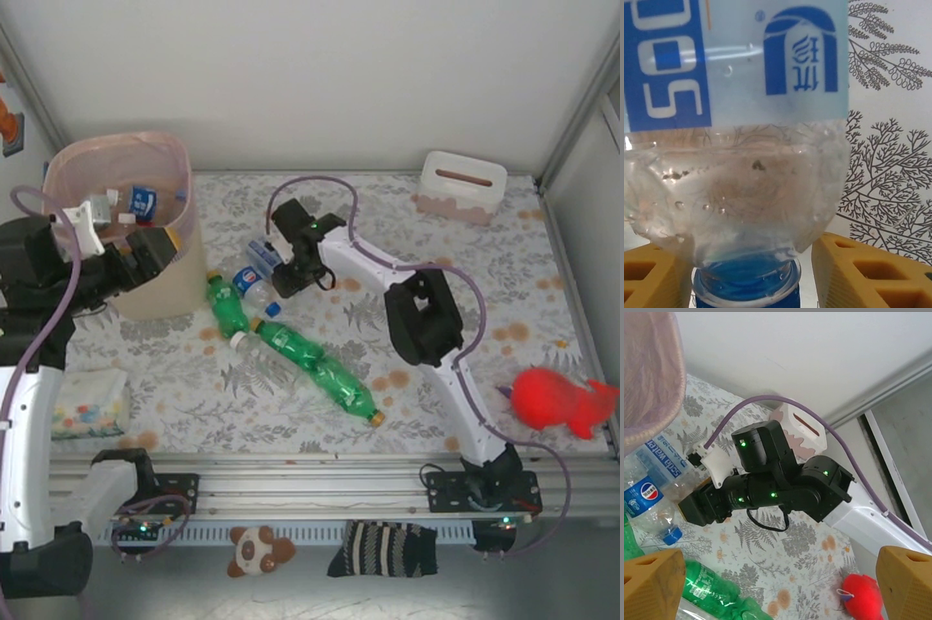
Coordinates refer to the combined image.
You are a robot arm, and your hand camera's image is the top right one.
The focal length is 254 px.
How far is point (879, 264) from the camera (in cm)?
7.1
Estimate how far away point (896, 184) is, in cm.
9.9
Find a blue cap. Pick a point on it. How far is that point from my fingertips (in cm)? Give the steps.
Where the fingertips would meet: pixel (753, 245), depth: about 9.4 cm
Blue cap: pixel (745, 290), depth: about 7.7 cm
Ahead = object depth - fingertip depth = 7.7 - 9.4 = -1.7 cm
Right of the fingertips: about -0.3 cm
Down from the fingertips: about 0.8 cm
Distance = sqrt(ahead^2 + right^2 + down^2) = sqrt((-1.7)^2 + (-0.3)^2 + 0.8^2) = 1.9 cm
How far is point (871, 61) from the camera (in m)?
0.09
